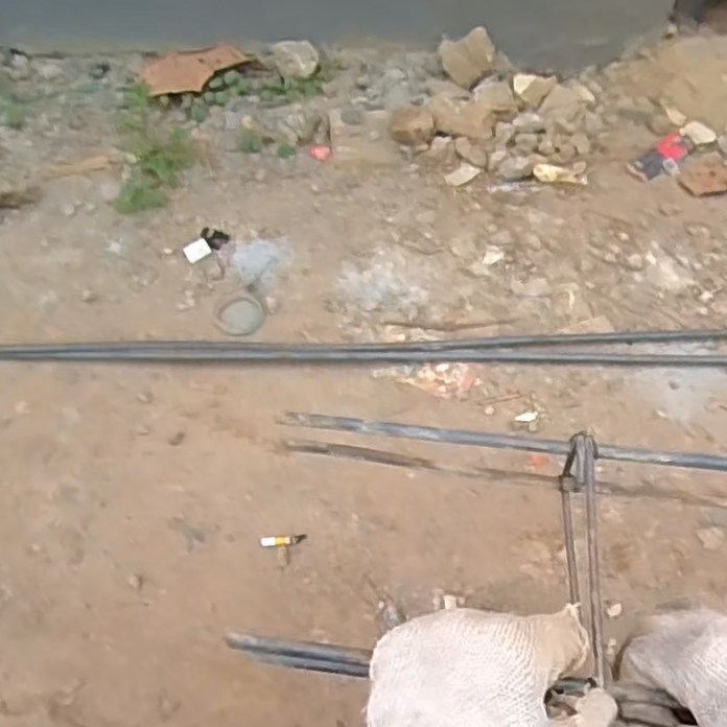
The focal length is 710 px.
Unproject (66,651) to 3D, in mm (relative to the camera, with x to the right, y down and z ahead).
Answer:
(-268, 260, 639)

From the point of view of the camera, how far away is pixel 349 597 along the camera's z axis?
0.67 meters

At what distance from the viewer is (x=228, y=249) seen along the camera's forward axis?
918 mm

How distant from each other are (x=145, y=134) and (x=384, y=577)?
70.6cm

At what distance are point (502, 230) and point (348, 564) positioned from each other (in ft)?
1.53

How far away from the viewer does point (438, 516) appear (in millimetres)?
712

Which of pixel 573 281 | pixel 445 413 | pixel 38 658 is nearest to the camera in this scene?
pixel 38 658

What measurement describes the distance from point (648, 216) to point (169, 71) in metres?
0.72

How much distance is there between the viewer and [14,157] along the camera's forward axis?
994 millimetres

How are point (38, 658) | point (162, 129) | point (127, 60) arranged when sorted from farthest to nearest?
point (127, 60) > point (162, 129) > point (38, 658)

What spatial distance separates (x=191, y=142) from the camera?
1001 millimetres

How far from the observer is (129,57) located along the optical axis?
113.4 cm

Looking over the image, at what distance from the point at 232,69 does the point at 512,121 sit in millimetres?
431

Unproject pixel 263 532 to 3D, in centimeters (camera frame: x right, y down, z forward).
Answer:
(-9.9, 16.8, 70.6)

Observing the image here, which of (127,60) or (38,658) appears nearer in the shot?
(38,658)

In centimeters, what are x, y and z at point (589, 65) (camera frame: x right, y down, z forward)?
(34.1, -44.9, 106.8)

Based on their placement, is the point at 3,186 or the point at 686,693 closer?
the point at 686,693

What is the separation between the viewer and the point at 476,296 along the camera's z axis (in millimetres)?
847

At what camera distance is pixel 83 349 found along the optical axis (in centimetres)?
83.1

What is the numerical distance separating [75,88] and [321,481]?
765 millimetres

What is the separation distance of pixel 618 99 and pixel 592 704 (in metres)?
0.96

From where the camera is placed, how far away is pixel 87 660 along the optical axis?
0.63 m

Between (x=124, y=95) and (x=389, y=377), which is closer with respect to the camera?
(x=389, y=377)
